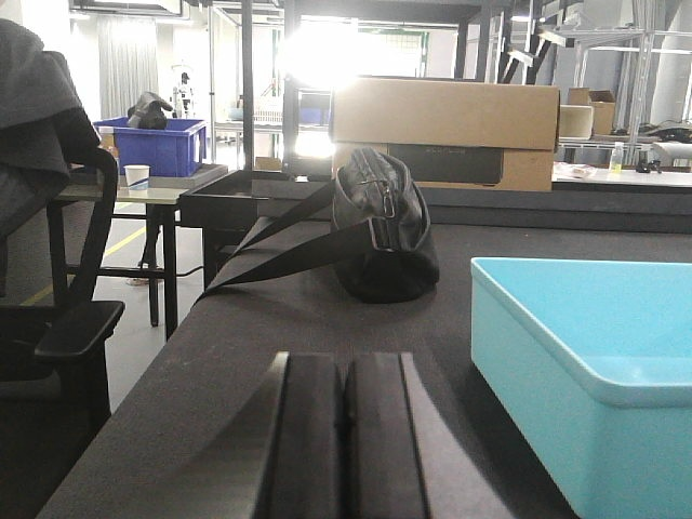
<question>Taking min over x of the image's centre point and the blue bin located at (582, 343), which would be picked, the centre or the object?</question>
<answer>the centre</answer>
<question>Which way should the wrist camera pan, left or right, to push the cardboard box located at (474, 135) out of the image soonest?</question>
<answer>left</answer>
